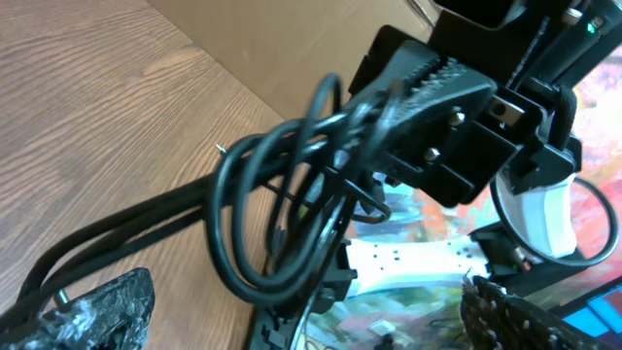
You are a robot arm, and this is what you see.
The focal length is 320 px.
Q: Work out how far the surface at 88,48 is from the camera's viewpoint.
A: around 55 centimetres
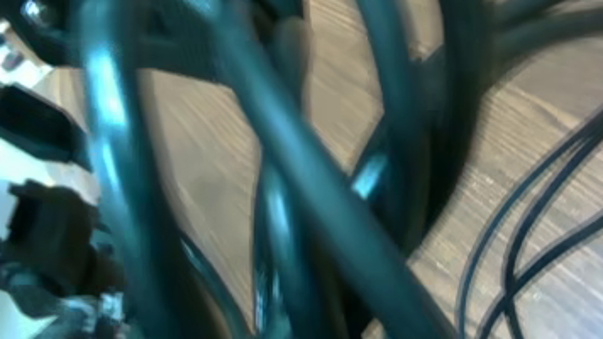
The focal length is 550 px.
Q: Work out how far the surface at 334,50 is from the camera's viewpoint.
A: around 62 centimetres
